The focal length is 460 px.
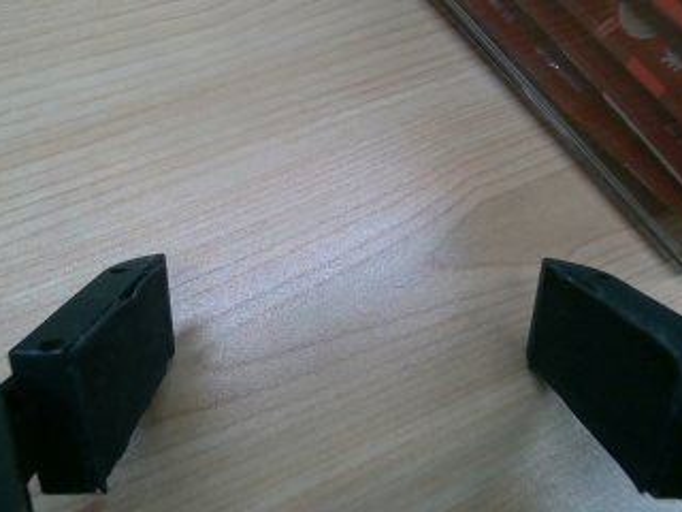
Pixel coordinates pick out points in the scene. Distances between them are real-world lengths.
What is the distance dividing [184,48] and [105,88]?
1.23 inches

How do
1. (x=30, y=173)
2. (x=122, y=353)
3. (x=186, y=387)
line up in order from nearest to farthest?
(x=122, y=353) < (x=186, y=387) < (x=30, y=173)

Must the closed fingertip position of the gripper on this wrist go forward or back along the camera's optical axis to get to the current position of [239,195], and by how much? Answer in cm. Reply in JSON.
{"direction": "forward", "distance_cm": 2.2}

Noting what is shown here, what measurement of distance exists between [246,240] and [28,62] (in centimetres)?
10.6

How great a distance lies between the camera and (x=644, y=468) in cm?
7.2

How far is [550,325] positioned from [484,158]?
7.2 centimetres

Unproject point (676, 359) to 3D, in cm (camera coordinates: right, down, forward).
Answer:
(4.6, 1.4, 6.6)

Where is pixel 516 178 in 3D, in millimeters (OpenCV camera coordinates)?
(54, -24, 146)

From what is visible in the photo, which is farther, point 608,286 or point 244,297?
point 244,297

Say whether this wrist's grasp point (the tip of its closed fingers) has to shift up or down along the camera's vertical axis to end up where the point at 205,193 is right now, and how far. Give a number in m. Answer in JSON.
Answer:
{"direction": "up", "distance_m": 0.026}

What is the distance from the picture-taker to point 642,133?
0.14 m

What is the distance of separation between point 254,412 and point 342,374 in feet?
0.08

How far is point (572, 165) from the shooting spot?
15.0cm

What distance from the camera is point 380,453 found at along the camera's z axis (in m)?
0.11

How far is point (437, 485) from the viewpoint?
0.11 m

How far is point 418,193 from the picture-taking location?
0.14m

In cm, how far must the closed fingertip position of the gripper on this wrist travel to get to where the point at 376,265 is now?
1.8

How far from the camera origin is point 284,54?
0.16 meters

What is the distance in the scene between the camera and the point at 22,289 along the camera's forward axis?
0.12m

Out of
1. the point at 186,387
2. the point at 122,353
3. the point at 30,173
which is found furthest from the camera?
the point at 30,173

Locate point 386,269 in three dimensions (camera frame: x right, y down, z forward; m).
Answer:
(0.012, 0.004, 0.129)

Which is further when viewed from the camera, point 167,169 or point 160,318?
point 167,169

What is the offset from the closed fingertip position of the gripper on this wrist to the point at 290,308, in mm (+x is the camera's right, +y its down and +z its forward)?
(-15, 6, 8)

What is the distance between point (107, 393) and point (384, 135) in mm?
113

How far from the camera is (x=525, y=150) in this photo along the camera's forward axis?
0.496 feet

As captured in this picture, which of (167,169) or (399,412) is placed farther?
(167,169)

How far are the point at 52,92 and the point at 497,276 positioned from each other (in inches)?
6.03
